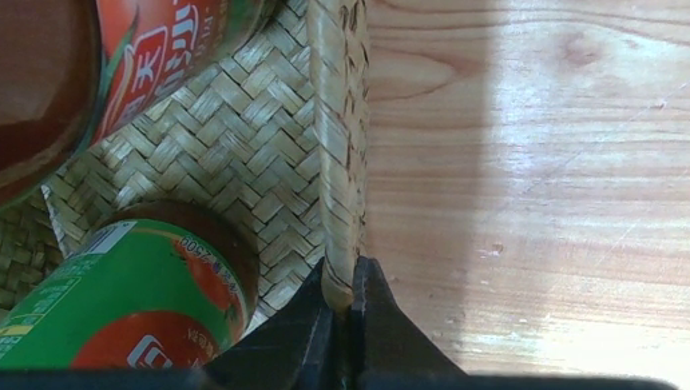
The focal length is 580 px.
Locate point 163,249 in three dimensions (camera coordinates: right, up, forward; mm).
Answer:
(-46, -14, 150)

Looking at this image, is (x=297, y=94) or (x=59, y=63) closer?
(x=59, y=63)

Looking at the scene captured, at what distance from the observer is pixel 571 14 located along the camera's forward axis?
0.444ft

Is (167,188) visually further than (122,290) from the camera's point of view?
Yes

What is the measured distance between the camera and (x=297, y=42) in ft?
0.486

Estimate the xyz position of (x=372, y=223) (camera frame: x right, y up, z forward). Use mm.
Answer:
(8, -8, 170)

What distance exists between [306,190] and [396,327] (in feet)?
0.253

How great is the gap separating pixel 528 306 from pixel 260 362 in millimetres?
116

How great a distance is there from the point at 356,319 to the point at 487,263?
80 mm

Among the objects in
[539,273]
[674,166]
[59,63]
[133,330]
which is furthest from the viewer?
[539,273]

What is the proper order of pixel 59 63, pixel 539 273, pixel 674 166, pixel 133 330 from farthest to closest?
pixel 539 273 → pixel 674 166 → pixel 133 330 → pixel 59 63

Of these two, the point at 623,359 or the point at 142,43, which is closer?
the point at 142,43

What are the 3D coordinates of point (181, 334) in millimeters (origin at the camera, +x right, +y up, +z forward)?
(-38, -32, 135)

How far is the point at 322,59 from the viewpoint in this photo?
0.086 metres

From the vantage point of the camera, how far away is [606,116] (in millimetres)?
145

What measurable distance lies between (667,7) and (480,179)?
0.062 metres

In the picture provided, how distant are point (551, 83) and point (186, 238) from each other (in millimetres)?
104

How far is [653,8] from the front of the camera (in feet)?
0.432

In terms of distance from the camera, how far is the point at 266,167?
0.541ft

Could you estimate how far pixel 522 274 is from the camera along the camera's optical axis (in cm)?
16.9

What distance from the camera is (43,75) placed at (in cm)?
6.3

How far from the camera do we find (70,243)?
18.4 cm

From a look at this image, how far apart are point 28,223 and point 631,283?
0.585ft
